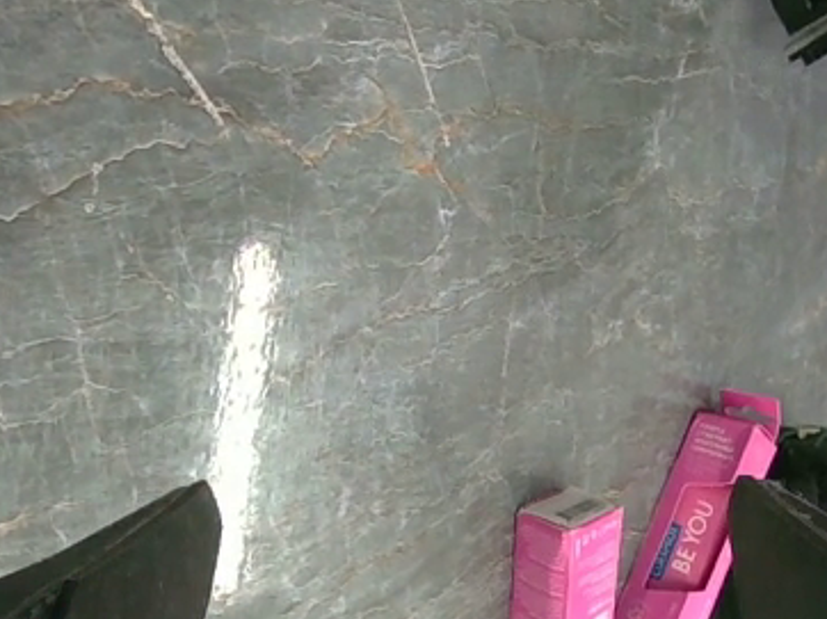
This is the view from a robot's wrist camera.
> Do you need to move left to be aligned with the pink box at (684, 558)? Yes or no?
no
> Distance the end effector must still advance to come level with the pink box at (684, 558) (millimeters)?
~155 millimeters
